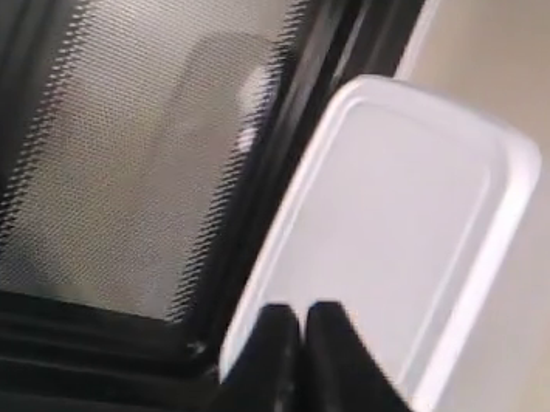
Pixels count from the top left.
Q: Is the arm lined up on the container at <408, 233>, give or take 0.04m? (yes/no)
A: No
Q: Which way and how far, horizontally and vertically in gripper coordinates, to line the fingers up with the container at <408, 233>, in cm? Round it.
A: Right 5cm and down 7cm
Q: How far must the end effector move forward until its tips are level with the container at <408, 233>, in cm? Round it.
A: 19cm
